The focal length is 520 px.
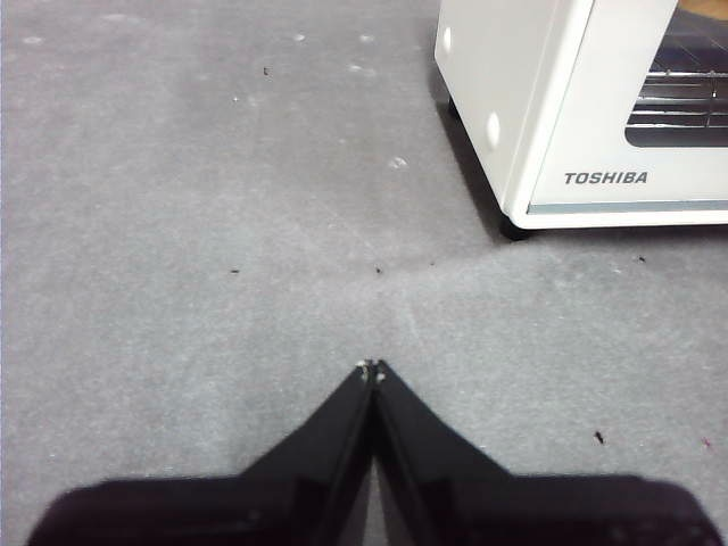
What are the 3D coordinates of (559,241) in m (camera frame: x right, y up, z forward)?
(0.105, 0.018, 0.291)

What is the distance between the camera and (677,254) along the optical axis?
0.946 ft

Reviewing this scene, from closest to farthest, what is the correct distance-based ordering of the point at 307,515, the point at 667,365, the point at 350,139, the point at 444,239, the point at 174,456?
the point at 307,515
the point at 174,456
the point at 667,365
the point at 444,239
the point at 350,139

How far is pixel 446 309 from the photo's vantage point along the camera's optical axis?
0.249 m

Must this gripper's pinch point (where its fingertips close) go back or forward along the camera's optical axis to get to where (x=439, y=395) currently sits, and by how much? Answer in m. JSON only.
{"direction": "forward", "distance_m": 0.091}

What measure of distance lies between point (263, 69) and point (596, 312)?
334 millimetres

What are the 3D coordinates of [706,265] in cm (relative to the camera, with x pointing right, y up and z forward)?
(18.2, 0.4, 28.3)

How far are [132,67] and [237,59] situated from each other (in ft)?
0.279

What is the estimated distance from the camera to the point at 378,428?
0.359 feet

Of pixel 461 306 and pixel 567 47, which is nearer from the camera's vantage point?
pixel 567 47

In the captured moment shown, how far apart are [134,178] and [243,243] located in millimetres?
95

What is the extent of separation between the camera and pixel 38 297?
24.1cm

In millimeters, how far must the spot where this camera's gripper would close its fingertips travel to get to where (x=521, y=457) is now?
100

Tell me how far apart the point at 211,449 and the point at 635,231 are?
25.5 cm

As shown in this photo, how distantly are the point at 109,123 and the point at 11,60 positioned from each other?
0.497ft

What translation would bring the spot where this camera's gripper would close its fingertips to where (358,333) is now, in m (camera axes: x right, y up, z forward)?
(-0.007, 0.002, 0.112)

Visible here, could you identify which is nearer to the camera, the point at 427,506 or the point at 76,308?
the point at 427,506

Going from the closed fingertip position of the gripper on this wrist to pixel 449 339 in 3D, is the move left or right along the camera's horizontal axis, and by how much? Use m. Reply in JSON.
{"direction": "right", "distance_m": 0.034}

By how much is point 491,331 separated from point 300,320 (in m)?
0.089

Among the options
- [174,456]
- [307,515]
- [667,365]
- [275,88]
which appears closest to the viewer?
[307,515]

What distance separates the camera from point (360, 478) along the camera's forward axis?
0.101 meters

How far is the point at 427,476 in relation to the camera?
0.077 meters

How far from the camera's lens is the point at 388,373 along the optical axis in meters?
0.121

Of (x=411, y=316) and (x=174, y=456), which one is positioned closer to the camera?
(x=174, y=456)

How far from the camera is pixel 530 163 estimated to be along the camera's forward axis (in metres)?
0.232

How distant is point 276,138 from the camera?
35.8 centimetres

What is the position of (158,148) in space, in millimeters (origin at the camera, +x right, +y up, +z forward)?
(-140, 82, 340)
